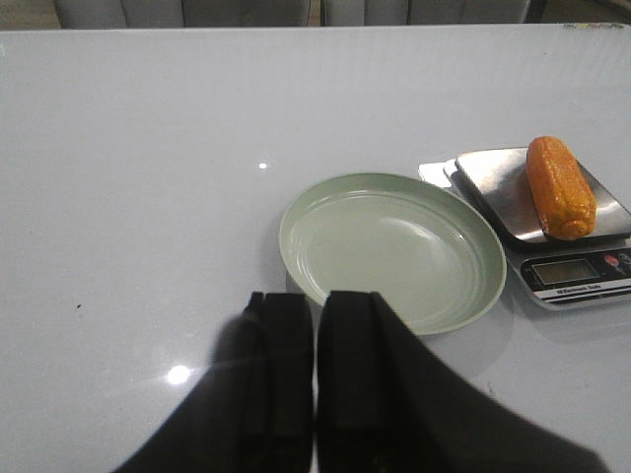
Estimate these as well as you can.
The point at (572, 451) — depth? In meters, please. It's 0.063 m away.
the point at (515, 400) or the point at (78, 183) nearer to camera The point at (515, 400).
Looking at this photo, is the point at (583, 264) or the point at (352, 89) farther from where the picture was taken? The point at (352, 89) is further away.
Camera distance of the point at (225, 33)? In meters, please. Looks like 0.812 m.
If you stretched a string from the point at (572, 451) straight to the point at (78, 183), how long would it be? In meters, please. About 0.509 m apart.
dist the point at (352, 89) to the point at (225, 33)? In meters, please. Just about 0.266 m.
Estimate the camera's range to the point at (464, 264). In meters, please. I'd estimate 0.434 m.
